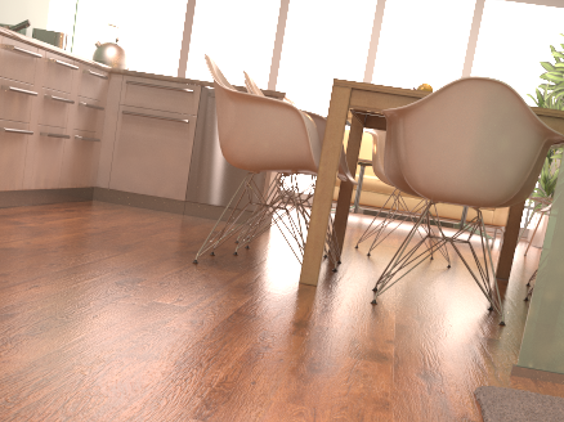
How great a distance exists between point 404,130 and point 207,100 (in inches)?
141

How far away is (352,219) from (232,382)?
8761 millimetres

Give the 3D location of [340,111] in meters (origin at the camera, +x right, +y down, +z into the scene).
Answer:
(0.23, -0.38, 4.63)

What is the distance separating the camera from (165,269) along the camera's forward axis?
14.4 ft

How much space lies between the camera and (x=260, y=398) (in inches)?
91.5

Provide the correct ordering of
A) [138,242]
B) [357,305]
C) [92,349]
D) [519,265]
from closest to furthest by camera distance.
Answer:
[92,349] < [357,305] < [138,242] < [519,265]

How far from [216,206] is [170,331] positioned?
4.93 meters

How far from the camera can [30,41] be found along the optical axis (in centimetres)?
617

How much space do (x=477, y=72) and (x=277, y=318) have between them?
9.59 metres

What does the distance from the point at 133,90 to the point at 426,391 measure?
5.53 m

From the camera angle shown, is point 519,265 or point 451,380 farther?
point 519,265

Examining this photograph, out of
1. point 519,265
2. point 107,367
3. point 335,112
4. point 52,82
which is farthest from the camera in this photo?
point 519,265

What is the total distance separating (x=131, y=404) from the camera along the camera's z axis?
2.08m

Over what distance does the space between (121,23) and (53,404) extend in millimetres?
11468

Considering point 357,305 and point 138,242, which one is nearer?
point 357,305

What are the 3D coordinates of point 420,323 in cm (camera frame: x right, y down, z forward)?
(48, 39, 398)

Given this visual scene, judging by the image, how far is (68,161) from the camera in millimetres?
7222

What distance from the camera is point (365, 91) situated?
4631mm

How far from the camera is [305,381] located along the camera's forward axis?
8.48ft

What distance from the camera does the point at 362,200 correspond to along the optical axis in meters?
11.0

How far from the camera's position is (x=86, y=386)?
2169 mm

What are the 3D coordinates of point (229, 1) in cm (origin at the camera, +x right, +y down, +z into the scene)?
(-58, -224, 1298)
